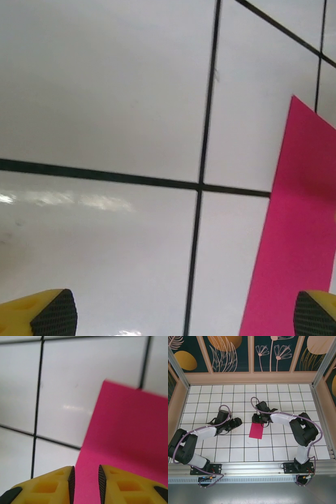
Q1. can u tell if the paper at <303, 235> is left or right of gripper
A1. Right.

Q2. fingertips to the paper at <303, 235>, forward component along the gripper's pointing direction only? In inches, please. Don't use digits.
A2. Four inches.

